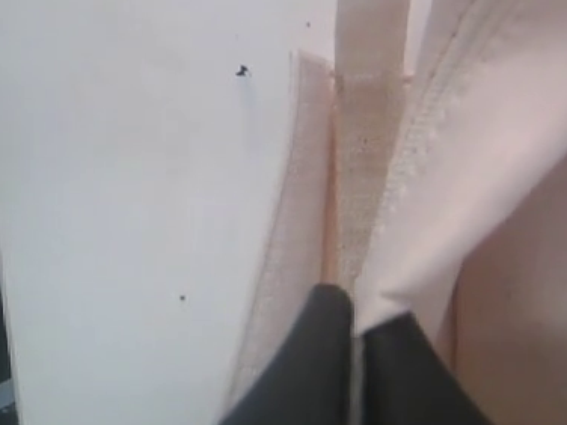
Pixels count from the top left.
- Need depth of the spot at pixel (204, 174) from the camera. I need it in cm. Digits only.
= 21.9
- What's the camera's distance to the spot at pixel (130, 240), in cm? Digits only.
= 22.5
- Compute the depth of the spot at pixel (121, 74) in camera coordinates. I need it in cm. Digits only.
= 21.5
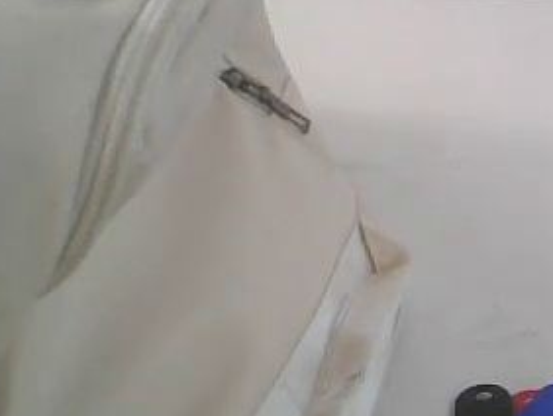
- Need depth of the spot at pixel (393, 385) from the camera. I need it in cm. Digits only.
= 37.1
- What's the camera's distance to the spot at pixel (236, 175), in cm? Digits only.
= 35.8
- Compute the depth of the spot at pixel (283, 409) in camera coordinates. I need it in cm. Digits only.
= 31.0
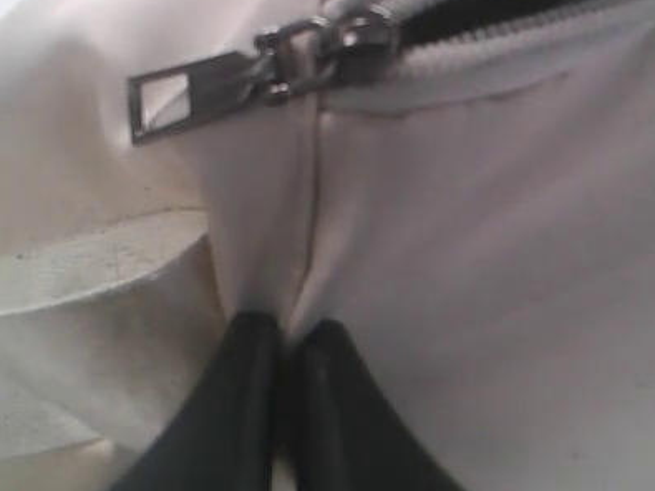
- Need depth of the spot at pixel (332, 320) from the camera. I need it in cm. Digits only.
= 12.0
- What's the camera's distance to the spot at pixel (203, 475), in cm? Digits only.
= 7.8
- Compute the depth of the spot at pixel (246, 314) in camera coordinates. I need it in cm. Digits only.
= 11.8
